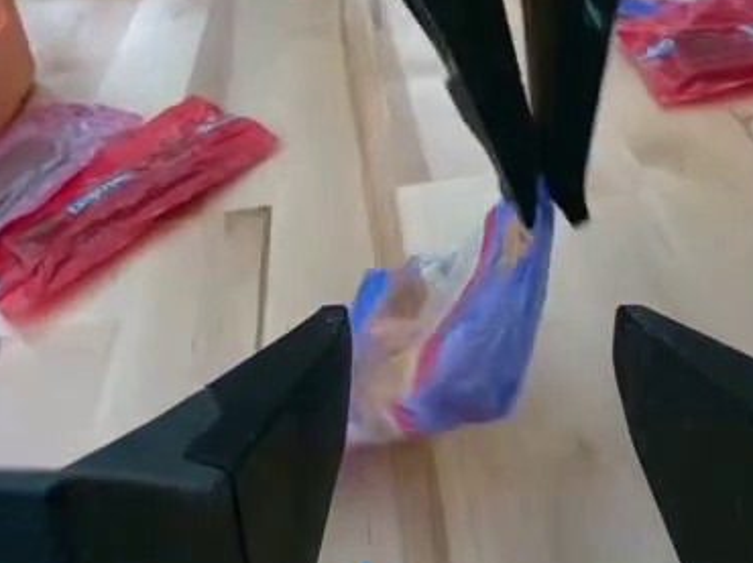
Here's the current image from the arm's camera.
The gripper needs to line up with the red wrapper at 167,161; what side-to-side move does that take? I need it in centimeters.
10.6 centimeters left
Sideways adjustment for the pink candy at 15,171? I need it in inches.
6.6 inches left
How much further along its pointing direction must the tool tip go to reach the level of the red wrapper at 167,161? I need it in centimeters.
14.1 centimeters
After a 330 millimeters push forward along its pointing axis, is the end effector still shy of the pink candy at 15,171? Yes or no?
no
